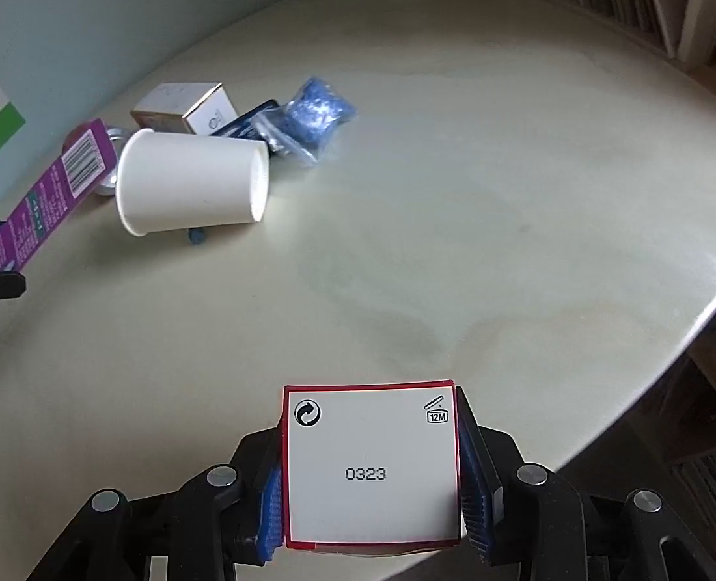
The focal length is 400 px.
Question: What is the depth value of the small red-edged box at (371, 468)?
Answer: 8.0 centimeters

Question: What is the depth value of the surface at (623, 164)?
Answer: 21.4 centimeters

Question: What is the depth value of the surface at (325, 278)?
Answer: 22.5 centimeters

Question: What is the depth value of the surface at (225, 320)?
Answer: 22.8 centimeters

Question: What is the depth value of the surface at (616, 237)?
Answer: 19.2 centimeters

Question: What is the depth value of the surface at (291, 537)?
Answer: 7.8 centimeters

